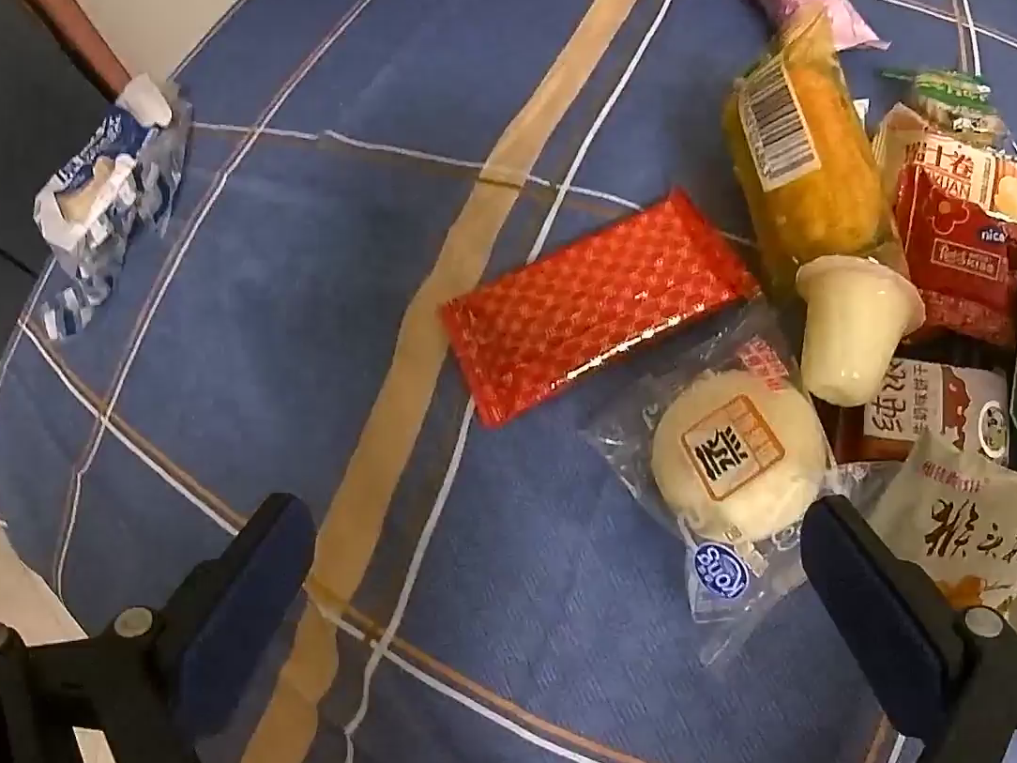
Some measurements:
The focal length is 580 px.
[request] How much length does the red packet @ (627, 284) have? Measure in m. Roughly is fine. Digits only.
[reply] 0.12
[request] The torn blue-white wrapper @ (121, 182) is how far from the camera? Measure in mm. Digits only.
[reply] 285
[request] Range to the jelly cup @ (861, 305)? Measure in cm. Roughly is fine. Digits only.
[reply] 16
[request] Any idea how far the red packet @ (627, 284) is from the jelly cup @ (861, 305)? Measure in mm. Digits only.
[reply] 95
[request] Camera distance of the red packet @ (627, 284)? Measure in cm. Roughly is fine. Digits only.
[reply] 23
